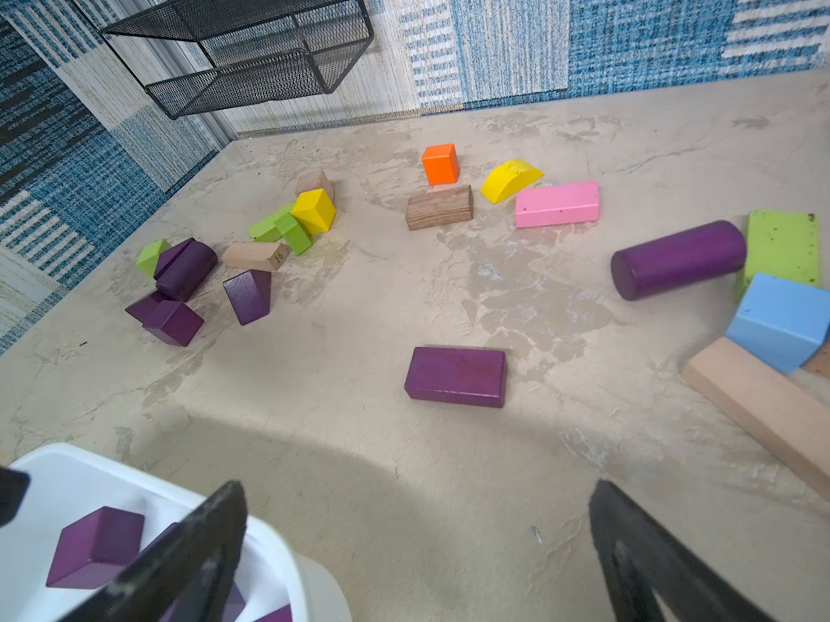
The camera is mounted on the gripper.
What distance along the pointing axis separates the jaws from the purple bar at pixel column 455, row 376?
=> 0.11 meters.
Determine how far the end effector tips are from the purple cylinder at pixel column 678, row 259.
=> 0.20 meters.
Is the closest approach of the TCP's axis to the purple bar at pixel column 455, row 376 within 0.02 meters? (yes/no)
=> No.
